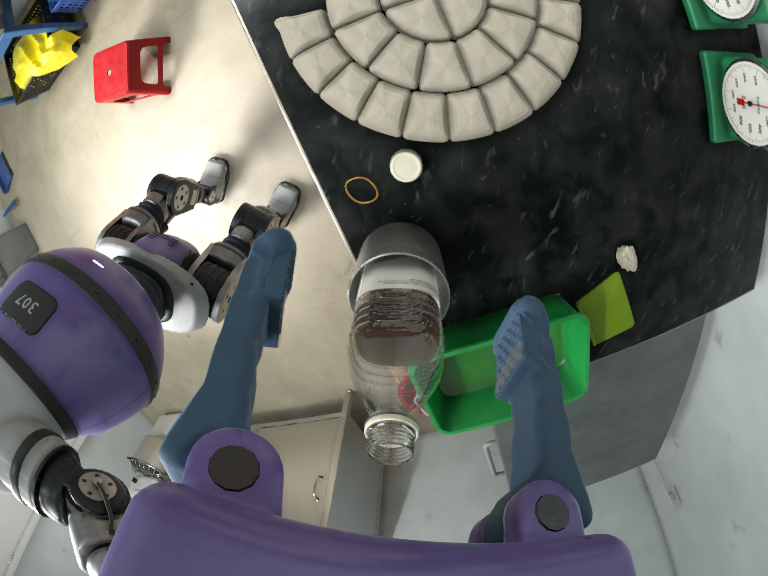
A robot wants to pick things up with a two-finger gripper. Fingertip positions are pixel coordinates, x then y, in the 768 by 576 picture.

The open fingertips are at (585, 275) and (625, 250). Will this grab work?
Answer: No

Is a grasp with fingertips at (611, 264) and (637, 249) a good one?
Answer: Yes

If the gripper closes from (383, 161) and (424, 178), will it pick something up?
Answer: Yes

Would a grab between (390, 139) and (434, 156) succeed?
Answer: No

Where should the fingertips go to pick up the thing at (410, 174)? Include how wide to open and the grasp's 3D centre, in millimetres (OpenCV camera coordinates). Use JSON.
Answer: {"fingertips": [[381, 164], [430, 165]], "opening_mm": 55, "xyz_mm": [25, -140, 366]}

